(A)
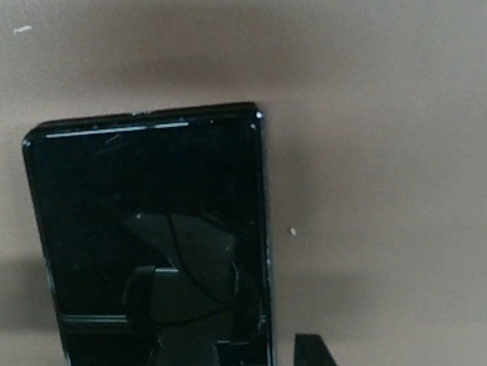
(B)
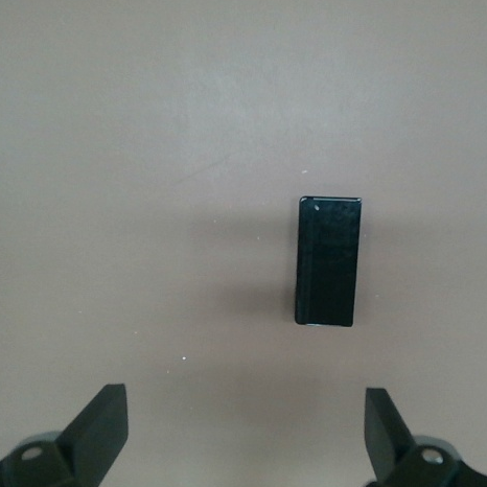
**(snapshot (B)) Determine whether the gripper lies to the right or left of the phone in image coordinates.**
left

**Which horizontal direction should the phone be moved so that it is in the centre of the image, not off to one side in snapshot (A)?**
right

